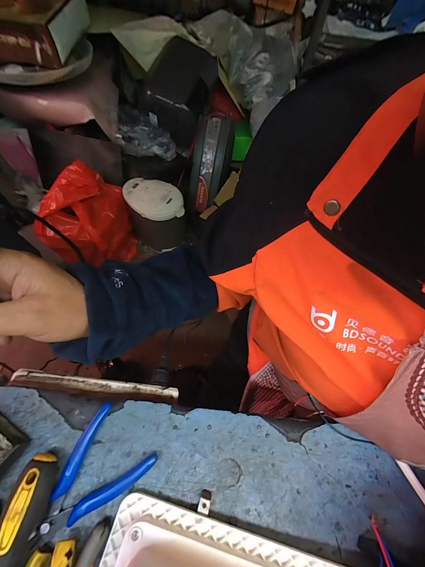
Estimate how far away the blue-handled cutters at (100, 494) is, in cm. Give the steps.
Endpoints: (111, 404), (33, 545)
Actual span: about 16.1 cm
Span in pixels = sqrt((111 - 33)^2 + (545 - 404)^2) = 161 px
Focal length: about 250 px
Depth = focal length * actual span / span in pixels = 250 * 16.1 / 161 = 25.0 cm
